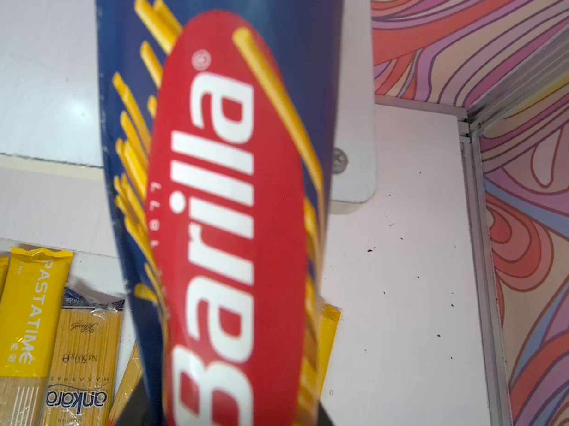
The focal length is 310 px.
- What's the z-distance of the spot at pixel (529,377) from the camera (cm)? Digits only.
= 53.5
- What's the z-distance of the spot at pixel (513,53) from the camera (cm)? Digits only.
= 55.4
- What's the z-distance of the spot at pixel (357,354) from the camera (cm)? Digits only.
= 47.9
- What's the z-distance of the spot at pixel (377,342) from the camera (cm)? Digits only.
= 49.0
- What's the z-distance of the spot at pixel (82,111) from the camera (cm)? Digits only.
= 13.4
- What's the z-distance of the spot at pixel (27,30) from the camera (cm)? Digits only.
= 14.1
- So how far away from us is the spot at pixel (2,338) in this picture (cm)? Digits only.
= 35.3
